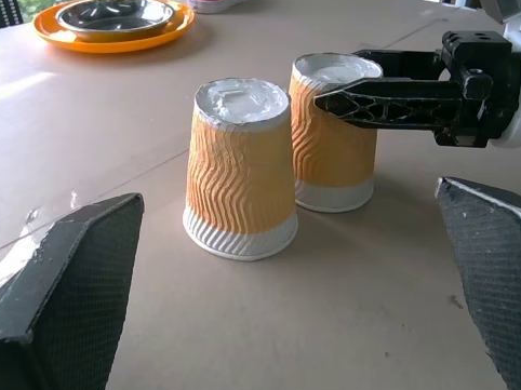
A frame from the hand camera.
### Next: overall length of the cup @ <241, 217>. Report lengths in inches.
4.2 inches

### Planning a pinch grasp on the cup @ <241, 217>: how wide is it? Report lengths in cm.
6.1 centimetres

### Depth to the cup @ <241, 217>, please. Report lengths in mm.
253 millimetres

